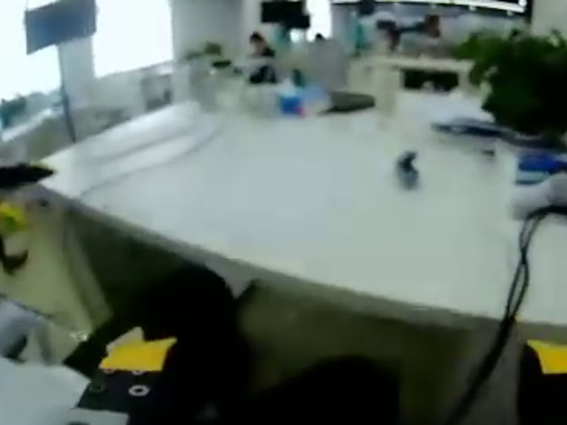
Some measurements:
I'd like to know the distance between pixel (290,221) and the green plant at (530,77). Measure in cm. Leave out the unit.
47.8
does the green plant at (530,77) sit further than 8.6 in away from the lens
yes
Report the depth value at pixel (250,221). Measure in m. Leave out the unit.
0.439
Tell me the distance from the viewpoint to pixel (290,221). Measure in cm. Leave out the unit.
42.8
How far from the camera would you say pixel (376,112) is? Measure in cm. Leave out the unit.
91.6
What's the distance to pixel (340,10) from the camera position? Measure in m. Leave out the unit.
4.556
